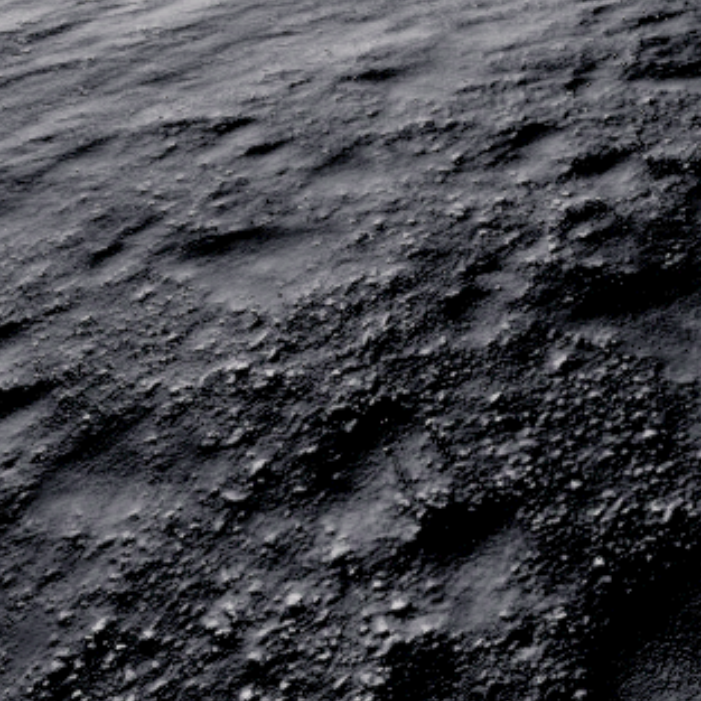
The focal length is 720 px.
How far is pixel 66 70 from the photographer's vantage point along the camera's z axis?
1352cm

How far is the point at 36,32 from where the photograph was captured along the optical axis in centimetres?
1670

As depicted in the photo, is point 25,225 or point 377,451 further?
point 25,225

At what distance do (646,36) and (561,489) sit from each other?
722 centimetres

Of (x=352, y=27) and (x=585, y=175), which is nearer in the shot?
(x=585, y=175)

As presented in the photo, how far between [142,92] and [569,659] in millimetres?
10539

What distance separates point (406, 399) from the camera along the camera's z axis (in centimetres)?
545

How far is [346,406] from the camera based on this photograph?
5551 millimetres

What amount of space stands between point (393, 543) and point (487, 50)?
25.2 feet

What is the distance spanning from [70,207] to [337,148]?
10.9ft

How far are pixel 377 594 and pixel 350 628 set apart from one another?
0.24 m

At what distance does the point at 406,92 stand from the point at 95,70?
686 centimetres

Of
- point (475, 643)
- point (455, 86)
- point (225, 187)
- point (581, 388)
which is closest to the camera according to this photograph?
point (475, 643)

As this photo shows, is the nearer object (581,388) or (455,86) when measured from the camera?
(581,388)

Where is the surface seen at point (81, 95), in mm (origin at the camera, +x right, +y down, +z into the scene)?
(-4479, -4356, 12132)

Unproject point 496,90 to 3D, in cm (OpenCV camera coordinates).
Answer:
(187, -333, 866)

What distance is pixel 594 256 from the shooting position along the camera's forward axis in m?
5.97

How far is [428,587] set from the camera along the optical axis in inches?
176

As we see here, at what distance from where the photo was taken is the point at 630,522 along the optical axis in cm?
438

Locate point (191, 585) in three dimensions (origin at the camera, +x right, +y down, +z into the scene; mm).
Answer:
(-972, 1444, 4893)

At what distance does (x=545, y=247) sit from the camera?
20.4ft

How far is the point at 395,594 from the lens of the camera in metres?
4.49

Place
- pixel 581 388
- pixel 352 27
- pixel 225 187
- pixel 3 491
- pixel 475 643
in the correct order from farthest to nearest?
pixel 352 27 → pixel 225 187 → pixel 3 491 → pixel 581 388 → pixel 475 643
